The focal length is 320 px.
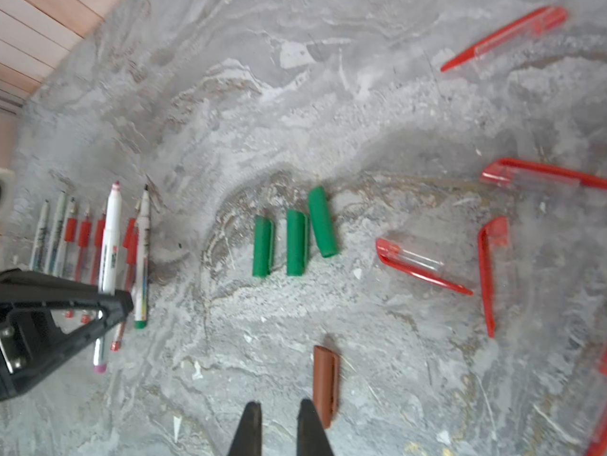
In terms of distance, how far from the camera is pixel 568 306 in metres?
0.145

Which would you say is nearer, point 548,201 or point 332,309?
point 548,201

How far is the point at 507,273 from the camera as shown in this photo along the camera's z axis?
6.20 inches

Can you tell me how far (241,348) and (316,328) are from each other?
67mm

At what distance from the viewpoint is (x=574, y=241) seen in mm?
148

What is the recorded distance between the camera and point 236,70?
0.290 meters

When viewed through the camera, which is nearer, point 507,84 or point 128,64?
point 507,84

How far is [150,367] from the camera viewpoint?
29.1 cm

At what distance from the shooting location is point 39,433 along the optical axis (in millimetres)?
395

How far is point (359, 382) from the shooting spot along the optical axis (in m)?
0.187

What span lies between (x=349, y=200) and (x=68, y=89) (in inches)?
22.46

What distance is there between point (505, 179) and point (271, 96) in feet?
0.582

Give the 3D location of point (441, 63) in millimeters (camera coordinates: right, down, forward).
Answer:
(79, -88, 192)

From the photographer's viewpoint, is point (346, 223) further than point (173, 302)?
No

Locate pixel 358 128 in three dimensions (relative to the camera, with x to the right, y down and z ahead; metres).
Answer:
(0.035, -0.061, 0.214)

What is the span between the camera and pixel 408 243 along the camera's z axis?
0.184 m

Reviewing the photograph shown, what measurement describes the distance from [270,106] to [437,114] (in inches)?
5.11

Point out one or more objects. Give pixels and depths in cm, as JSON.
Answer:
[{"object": "stubby green plastic caps", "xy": [290, 240], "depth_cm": 21.7}]
